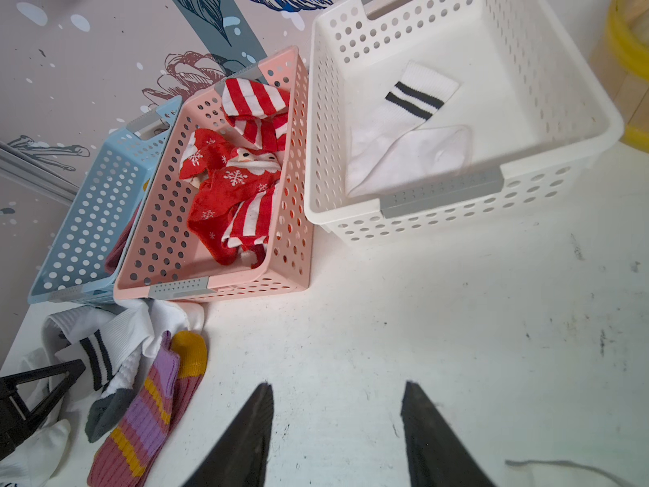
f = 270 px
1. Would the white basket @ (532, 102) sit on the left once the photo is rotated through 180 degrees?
yes
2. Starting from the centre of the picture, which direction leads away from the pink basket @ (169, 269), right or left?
right
